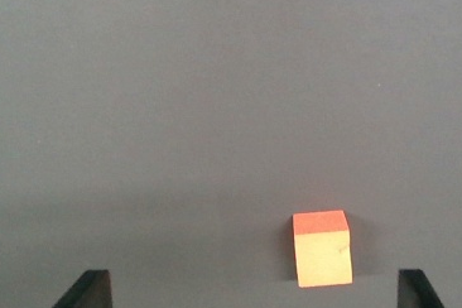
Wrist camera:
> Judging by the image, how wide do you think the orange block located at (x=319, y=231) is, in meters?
0.059 meters
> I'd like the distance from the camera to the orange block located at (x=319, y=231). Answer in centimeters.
54.1 centimeters
